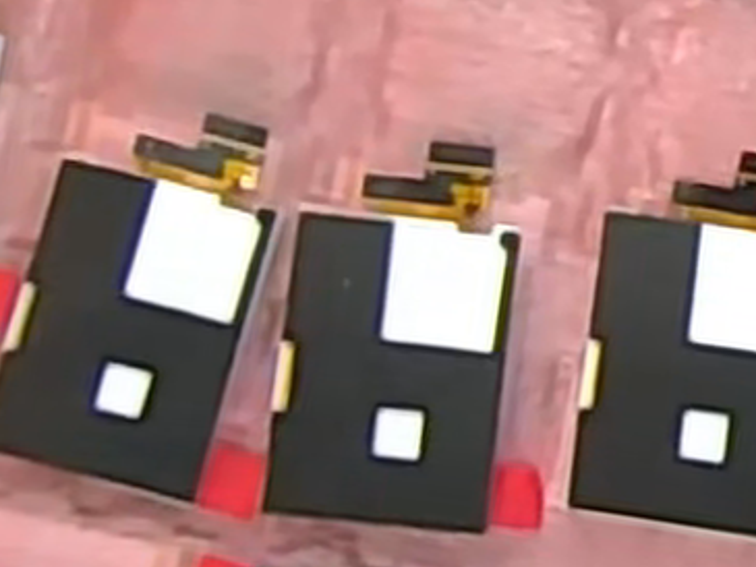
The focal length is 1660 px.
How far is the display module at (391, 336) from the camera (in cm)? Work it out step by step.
Opposite edges: (433, 142), (391, 527)
Real size ≈ 5.9 cm
Size in the image = √((433 − 391)² + (527 − 142)²) = 387 px
Depth = focal length × real size / size in the image = 1660 × 5.9 / 387 = 25.3 cm
